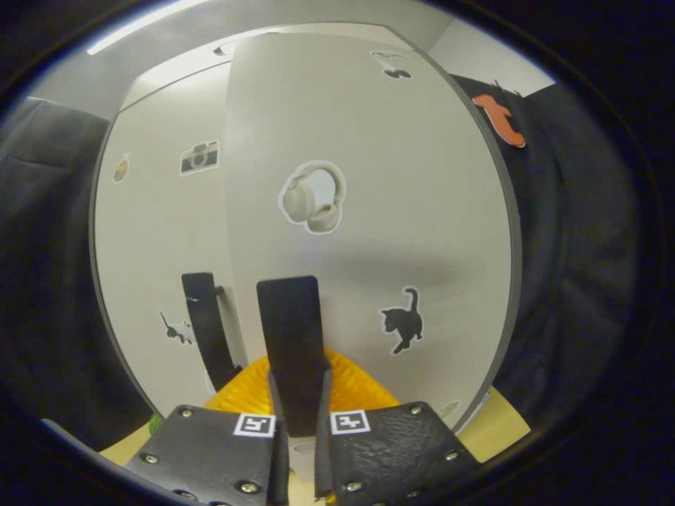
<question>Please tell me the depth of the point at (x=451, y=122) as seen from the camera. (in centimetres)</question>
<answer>~16 cm.</answer>
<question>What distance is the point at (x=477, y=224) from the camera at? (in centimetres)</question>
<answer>~16 cm.</answer>
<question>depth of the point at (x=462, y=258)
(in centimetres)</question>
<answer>~16 cm.</answer>
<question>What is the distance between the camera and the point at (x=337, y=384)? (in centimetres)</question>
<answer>~10 cm.</answer>
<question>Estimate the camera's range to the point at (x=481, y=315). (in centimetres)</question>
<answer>~16 cm.</answer>
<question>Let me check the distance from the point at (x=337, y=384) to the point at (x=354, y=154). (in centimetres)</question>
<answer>~17 cm.</answer>
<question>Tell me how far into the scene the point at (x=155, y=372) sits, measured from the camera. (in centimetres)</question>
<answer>~17 cm.</answer>
